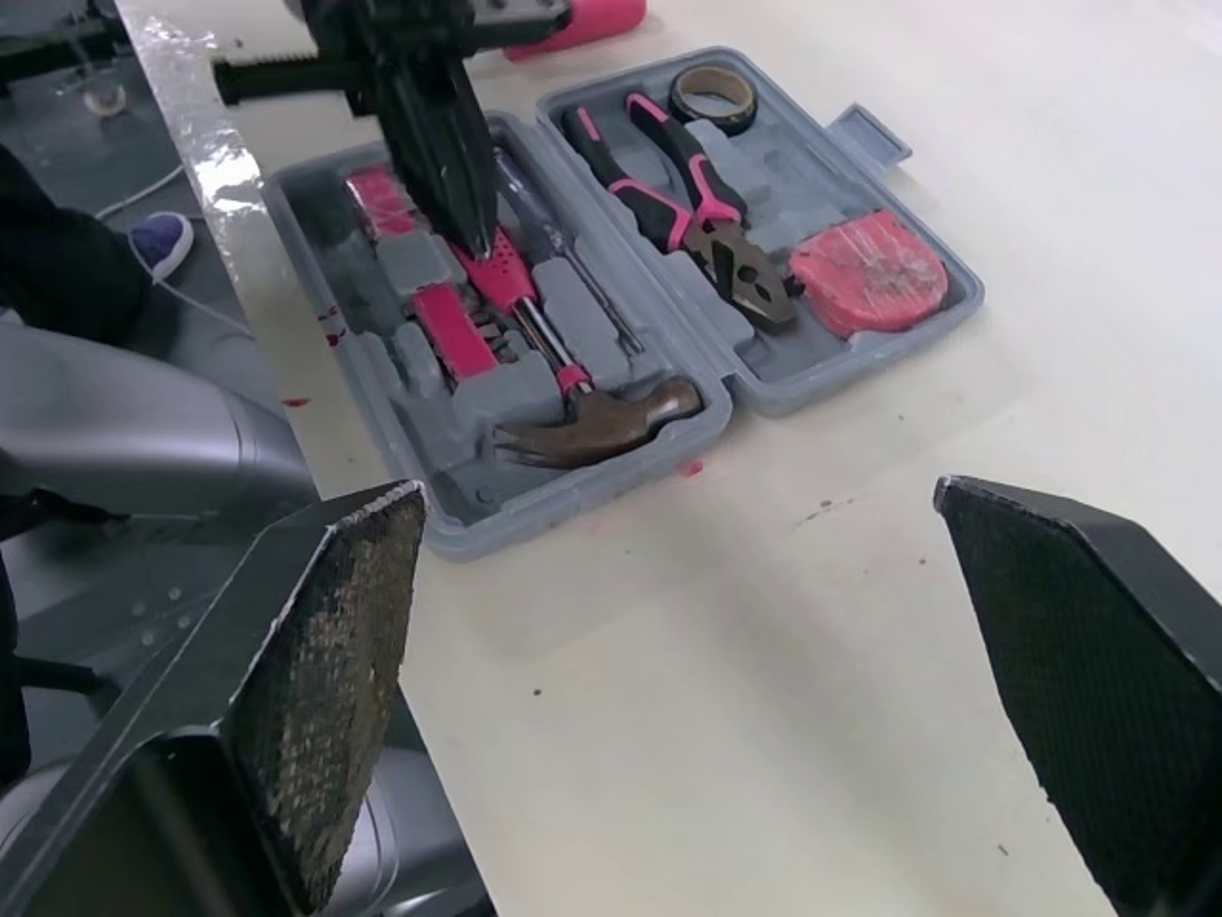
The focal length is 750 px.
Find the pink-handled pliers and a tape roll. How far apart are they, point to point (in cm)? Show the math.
Pink-handled pliers: pixel (718, 209), depth ≈ 31.7 cm
Tape roll: pixel (716, 92), depth ≈ 37.6 cm
Gap in the image plane ≈ 8.0 cm
Depth gap = 37.6 − 31.7 = 5.9 cm
Total distance = √(gap in the image plane² + depth gap²) = √(8.0² + 5.9²) = 9.9 cm
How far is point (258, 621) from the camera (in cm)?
6.1
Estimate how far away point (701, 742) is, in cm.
22.3
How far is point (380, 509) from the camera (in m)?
0.084
